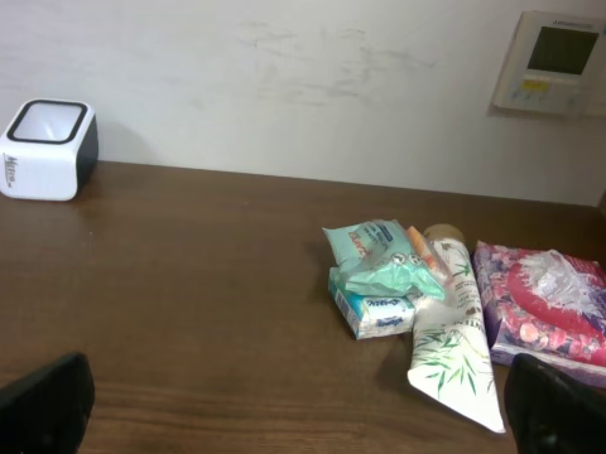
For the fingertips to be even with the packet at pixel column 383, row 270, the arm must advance 22.1 cm.
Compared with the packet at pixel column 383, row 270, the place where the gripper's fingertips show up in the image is lower.
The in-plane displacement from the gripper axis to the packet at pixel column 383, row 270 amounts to 7.2 cm to the right and 10.2 cm down.
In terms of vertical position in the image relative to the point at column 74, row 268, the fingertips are further down.
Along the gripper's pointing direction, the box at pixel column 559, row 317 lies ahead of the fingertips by 18.7 cm.
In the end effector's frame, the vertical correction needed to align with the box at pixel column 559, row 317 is 12.4 cm down.
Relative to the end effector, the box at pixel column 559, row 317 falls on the right.
